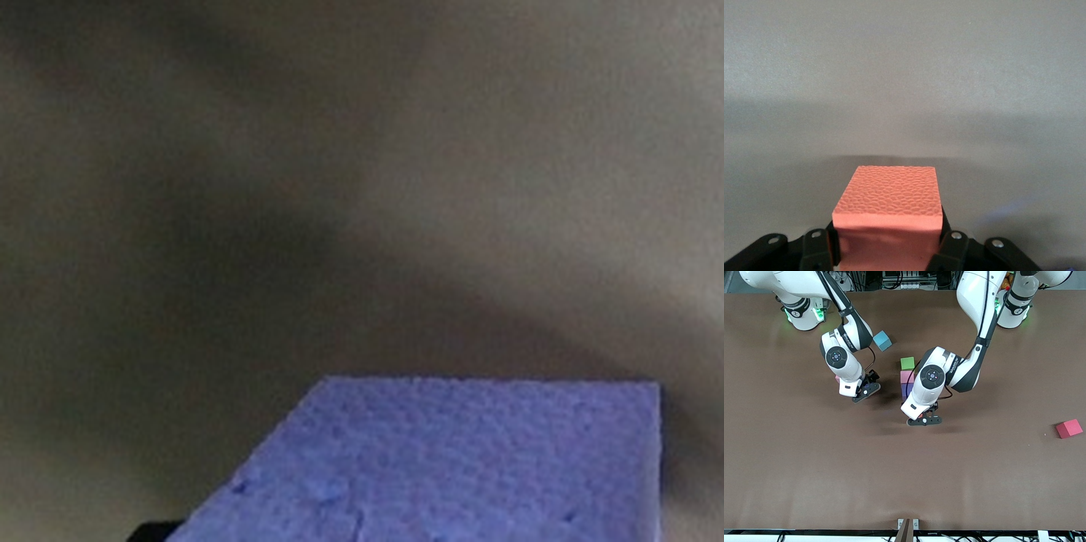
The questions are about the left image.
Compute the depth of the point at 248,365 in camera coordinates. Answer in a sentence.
Relative to the camera, the point at 248,365 sits at a depth of 0.199 m.
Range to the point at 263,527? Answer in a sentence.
The camera's distance to the point at 263,527 comes out to 0.144 m.
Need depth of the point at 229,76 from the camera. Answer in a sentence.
Along the camera's viewing axis, the point at 229,76 is 0.184 m out.
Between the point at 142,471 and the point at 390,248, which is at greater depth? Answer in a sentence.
When the point at 142,471 and the point at 390,248 are compared by camera distance, the farther is the point at 142,471.
